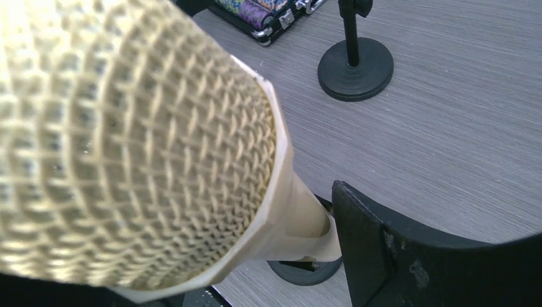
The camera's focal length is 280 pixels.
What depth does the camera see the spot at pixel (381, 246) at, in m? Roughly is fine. Roughly 0.08 meters from the viewpoint.
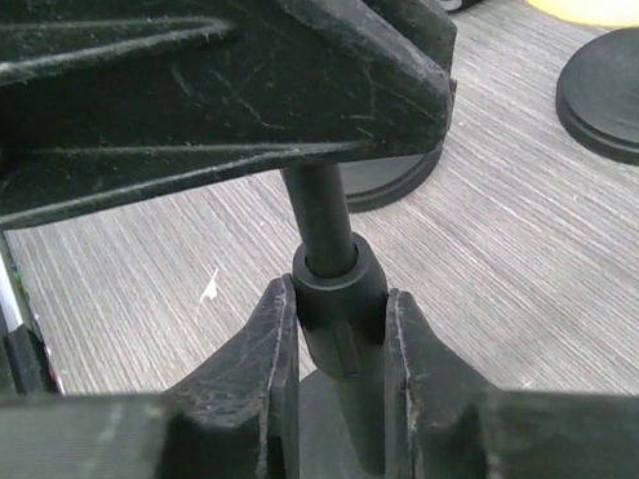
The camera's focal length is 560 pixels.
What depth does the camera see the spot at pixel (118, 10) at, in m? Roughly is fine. Roughly 0.08 meters from the viewpoint.
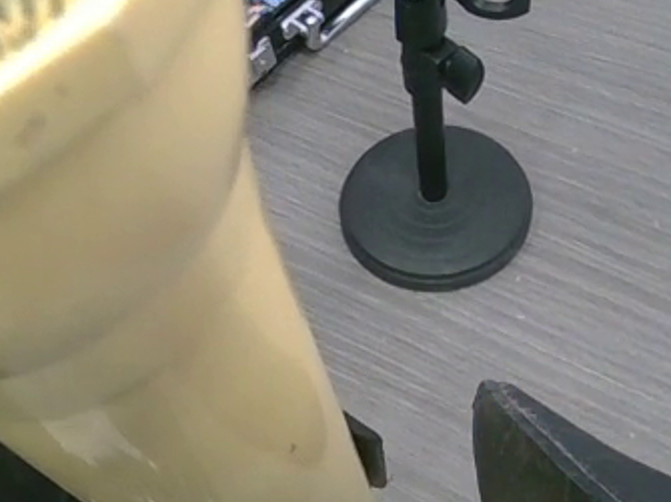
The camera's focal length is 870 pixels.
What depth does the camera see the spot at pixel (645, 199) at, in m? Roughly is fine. Roughly 0.52 meters from the viewpoint.
